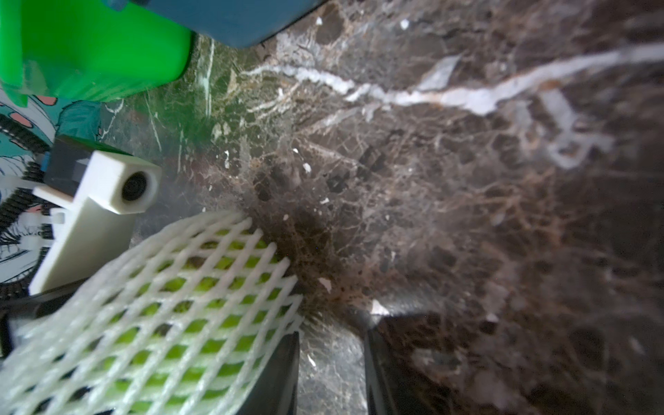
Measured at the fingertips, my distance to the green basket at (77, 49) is 0.228 m.
